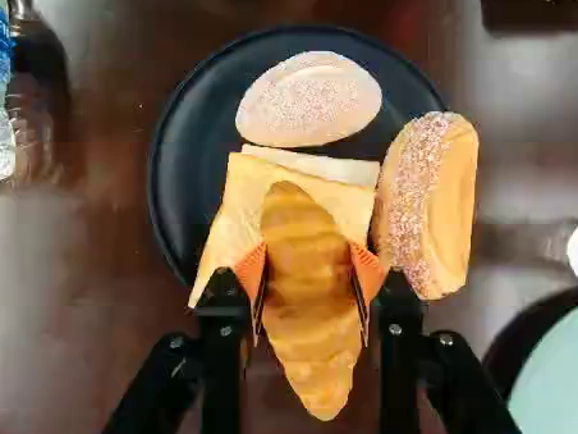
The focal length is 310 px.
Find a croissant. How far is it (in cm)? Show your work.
Pixel: (310, 313)
Edge pixels: (312, 200), (312, 415)
Apparent size = 415 - 200 = 215 px
Actual size ≈ 12.4 cm
Distance = focal length × actual size / apparent size = 310 × 12.4 / 215 = 17.9 cm
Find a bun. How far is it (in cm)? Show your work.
Pixel: (427, 197)
Edge pixels: (376, 200), (473, 210)
Apparent size = √((473 - 376)² + (210 - 200)²) = 98 px
Actual size ≈ 7.0 cm
Distance = focal length × actual size / apparent size = 310 × 7.0 / 98 = 22.1 cm
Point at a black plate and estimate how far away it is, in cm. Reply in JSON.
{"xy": [175, 150], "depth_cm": 23.9}
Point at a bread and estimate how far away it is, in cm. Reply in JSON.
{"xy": [226, 223], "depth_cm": 20.7}
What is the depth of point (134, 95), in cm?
24.8
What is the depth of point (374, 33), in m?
0.28
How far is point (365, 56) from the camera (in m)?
0.26
